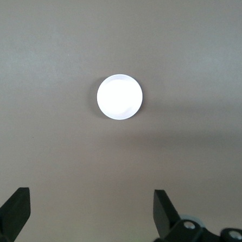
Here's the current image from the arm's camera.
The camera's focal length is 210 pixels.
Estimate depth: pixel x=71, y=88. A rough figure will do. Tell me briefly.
The camera is separated from pixel x=71, y=88 by 582 millimeters.
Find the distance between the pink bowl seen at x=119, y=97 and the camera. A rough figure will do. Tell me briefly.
From the lens, the pink bowl seen at x=119, y=97 is about 595 millimeters away.
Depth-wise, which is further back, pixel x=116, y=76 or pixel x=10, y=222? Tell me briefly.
When pixel x=116, y=76 and pixel x=10, y=222 are compared by camera distance, the farther is pixel x=116, y=76.
